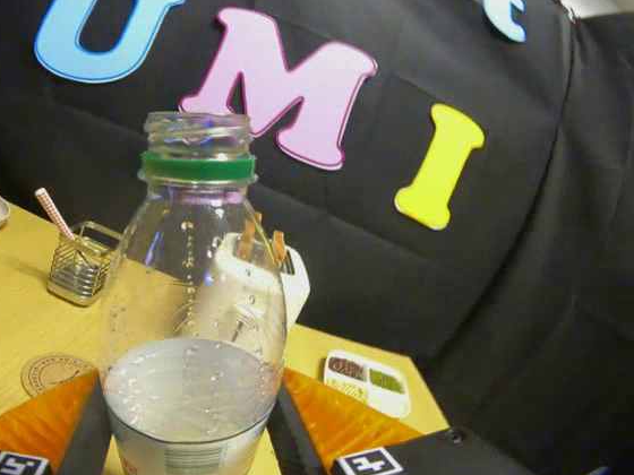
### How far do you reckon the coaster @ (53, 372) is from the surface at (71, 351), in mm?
Roughly 53mm.

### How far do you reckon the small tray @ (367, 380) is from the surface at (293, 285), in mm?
Roughly 261mm.

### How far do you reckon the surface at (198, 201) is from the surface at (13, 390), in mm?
Roughly 320mm.

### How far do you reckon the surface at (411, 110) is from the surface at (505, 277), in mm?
Roughly 542mm.

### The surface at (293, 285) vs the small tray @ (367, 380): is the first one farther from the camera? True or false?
False.

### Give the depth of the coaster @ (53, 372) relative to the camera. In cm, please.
I'd say 27.7cm.

